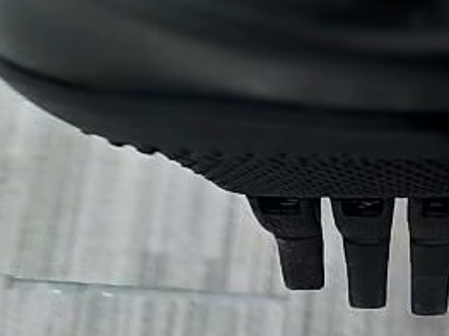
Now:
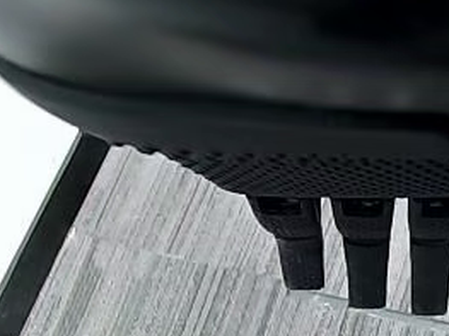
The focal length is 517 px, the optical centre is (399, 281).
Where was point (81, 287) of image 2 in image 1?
out of view
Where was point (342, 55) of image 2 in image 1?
on the gripper
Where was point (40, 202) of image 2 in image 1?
out of view
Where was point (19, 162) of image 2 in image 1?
out of view
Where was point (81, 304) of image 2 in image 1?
out of view
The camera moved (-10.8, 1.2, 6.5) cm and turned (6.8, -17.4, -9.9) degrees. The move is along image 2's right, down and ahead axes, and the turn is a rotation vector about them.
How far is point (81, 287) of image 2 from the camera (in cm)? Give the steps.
Same point in image 1: out of view, so can't triangulate
Depth ≈ 61.6 cm
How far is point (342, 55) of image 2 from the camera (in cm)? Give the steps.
Same point in image 1: it moves with the camera, so can't triangulate
Depth ≈ 5.2 cm
